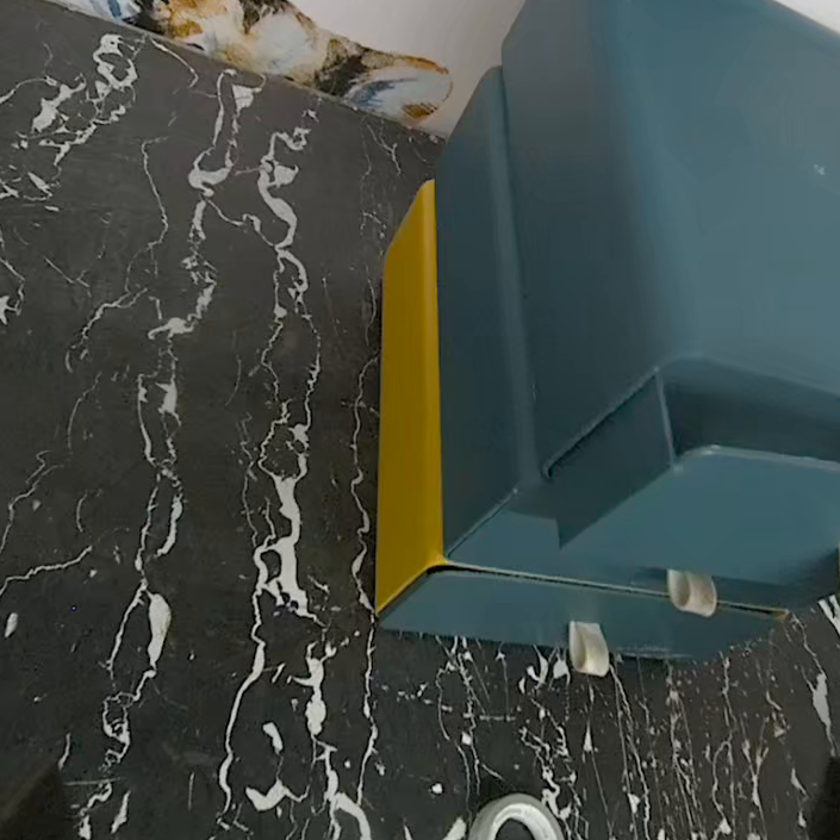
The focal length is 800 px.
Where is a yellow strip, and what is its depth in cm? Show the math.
Position in the image: (414, 297)
Edges: (410, 209), (410, 584)
Size in the image = 584 - 209 = 375 px
True size ≈ 19.1 cm
Distance from the camera = focal length * true size / size in the image = 800 * 19.1 / 375 = 40.7 cm
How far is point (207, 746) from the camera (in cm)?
31.6
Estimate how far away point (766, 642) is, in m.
0.46
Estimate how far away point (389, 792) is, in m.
0.34
